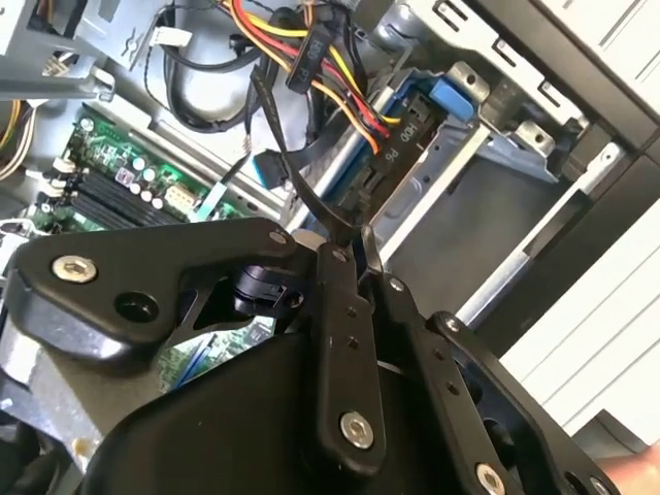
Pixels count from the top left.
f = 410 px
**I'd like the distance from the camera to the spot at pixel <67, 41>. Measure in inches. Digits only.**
8.9

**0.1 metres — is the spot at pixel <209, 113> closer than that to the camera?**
No

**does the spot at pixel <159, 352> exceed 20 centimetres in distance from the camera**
No

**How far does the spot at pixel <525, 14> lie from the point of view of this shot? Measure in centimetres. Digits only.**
13.1

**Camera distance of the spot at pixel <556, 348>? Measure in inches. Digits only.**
15.3

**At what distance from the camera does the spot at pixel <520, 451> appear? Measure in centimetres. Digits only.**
8.8

